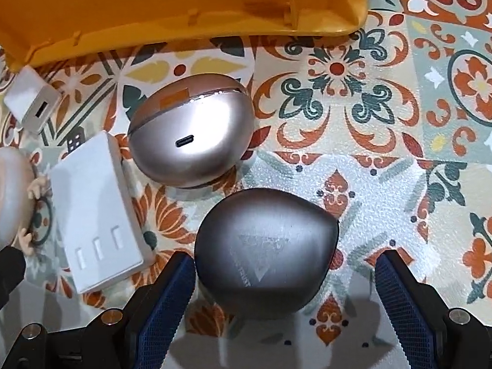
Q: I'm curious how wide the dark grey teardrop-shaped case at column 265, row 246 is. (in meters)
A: 0.053
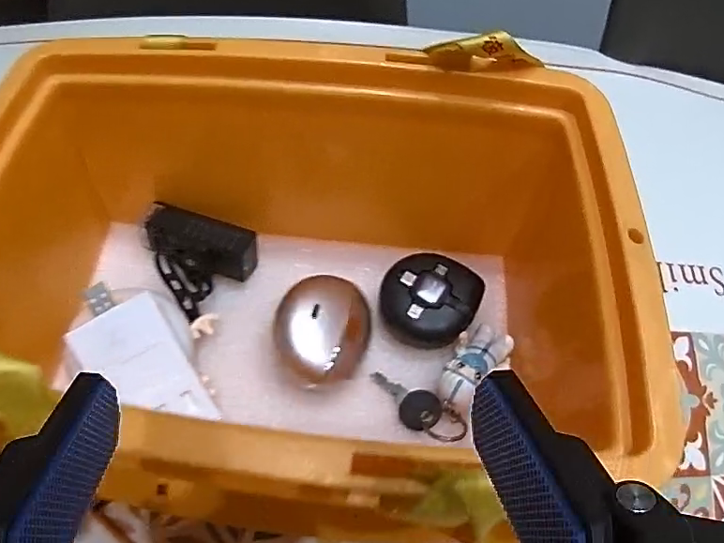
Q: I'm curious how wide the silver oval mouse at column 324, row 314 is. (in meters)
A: 0.050
